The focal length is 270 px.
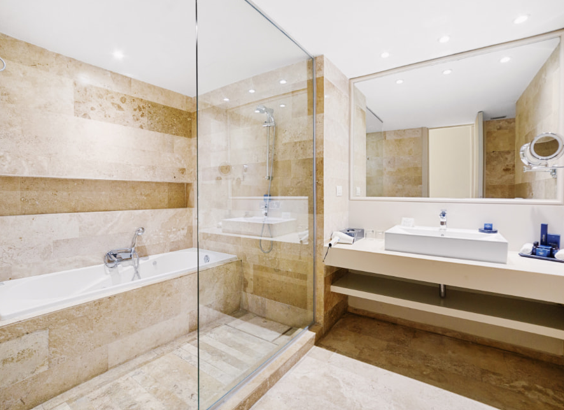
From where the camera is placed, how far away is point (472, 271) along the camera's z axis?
167 cm

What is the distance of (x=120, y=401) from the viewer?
1.65 meters

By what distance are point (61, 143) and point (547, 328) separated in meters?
3.86

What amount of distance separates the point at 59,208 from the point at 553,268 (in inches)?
147

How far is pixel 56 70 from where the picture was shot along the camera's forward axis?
233 centimetres

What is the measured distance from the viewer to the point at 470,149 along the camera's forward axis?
2187 millimetres

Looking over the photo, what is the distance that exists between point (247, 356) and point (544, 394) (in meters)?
1.89

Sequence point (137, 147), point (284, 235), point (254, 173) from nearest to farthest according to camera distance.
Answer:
1. point (254, 173)
2. point (284, 235)
3. point (137, 147)

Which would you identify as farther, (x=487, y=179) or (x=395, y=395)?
(x=487, y=179)

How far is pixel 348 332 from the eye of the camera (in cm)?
243

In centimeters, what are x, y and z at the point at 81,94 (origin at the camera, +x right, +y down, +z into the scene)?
(-187, -102, 248)

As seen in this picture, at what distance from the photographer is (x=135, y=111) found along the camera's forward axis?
9.50 ft

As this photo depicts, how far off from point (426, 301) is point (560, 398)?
2.83 feet

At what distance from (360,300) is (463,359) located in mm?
941

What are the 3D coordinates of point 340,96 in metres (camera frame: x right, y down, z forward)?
(0.55, -1.02, 2.49)

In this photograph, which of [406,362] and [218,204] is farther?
[406,362]

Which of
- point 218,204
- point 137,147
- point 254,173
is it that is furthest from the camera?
point 137,147

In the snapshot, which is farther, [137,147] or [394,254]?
[137,147]

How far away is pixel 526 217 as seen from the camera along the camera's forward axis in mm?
1984

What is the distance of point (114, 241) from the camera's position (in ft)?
9.07

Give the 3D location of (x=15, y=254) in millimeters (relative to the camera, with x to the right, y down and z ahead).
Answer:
(-2153, 397, 2166)

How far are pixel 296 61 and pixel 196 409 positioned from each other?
245cm

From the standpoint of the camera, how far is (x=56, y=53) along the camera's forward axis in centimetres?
233
